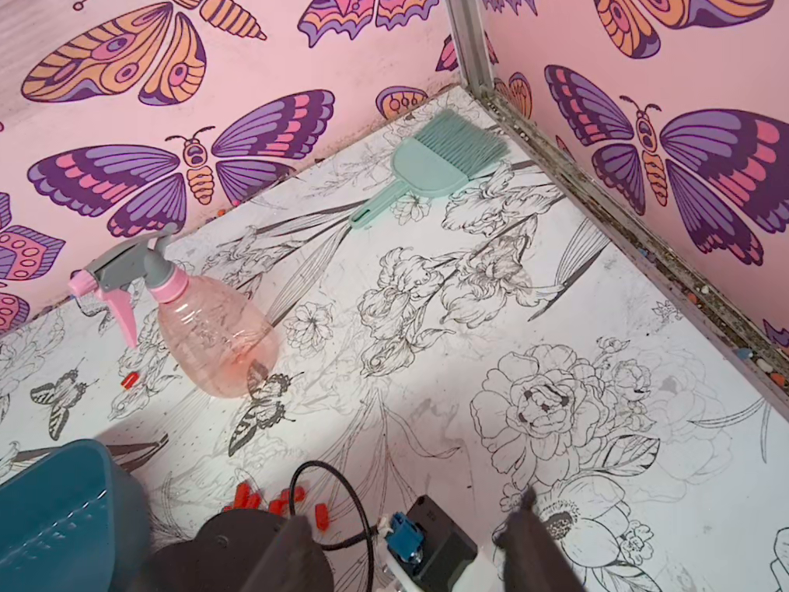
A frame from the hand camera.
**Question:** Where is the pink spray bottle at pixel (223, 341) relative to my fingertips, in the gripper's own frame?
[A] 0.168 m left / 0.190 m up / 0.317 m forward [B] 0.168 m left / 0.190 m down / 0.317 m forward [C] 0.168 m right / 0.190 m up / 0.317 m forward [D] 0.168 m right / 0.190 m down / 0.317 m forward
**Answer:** B

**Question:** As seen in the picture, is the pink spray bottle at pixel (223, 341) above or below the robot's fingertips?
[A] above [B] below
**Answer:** A

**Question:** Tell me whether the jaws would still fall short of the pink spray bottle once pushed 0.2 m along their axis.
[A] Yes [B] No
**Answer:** A

